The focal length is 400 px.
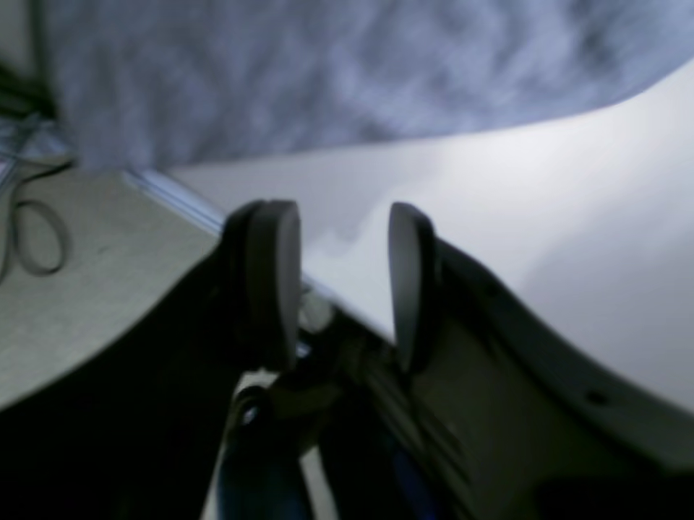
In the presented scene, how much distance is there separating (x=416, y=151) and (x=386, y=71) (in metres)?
0.04

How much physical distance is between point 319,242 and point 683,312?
0.880 ft

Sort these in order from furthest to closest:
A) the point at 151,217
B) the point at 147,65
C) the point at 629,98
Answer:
the point at 151,217 > the point at 629,98 > the point at 147,65

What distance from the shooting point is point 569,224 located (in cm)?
22.8

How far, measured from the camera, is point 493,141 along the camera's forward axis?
20.6 cm

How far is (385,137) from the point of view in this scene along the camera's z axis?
0.19 meters

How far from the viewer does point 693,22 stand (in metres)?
0.22

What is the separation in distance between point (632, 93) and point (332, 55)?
0.575 feet

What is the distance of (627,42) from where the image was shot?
21.6cm

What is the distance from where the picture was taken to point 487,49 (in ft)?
0.64

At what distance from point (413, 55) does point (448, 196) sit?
0.229 feet

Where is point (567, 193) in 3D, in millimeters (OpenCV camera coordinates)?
(123, -37, 222)

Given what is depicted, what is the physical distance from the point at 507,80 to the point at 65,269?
1.02 metres

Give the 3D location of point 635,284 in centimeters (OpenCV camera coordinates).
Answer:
(18.7, 1.6, 25.8)

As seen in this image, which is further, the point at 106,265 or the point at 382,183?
the point at 106,265

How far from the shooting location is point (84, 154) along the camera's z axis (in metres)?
0.16

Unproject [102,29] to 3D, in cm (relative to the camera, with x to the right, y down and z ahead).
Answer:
(-9.7, -9.1, 15.5)

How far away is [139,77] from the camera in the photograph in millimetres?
161

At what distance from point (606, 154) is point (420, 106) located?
114mm

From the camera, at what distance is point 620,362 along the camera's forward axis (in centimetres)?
27.4

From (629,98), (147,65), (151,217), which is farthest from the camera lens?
(151,217)

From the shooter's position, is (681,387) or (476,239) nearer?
(476,239)

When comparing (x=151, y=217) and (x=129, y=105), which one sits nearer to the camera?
(x=129, y=105)
